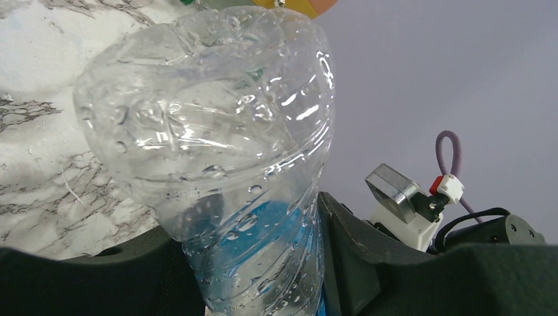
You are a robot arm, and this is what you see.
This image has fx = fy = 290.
the spot at pixel [532, 41] depth from viewpoint = 23.6 inches
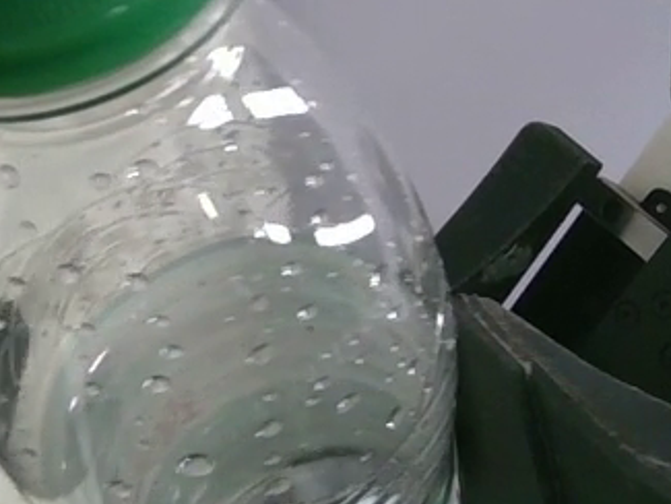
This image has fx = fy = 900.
the spot at pixel [420, 42] depth from viewpoint = 28.4 inches
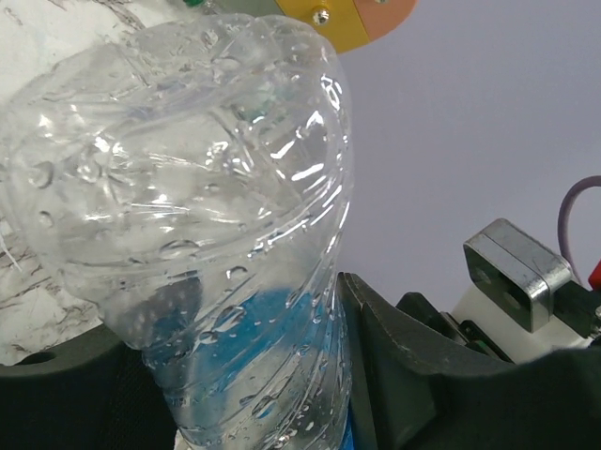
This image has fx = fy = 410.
the spot at pixel [366, 64] depth from viewpoint = 29.2 inches
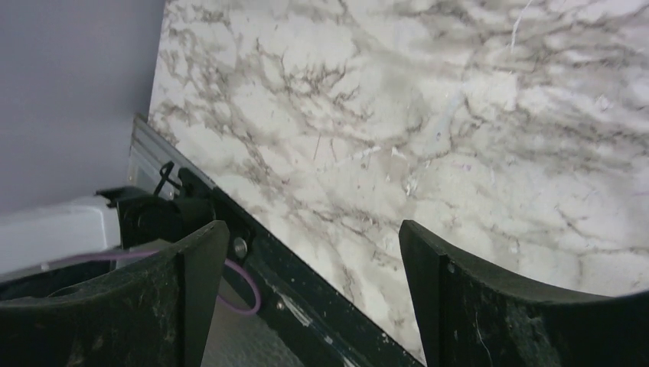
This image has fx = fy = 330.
the spot at pixel [298, 329] depth from viewpoint = 16.9 inches
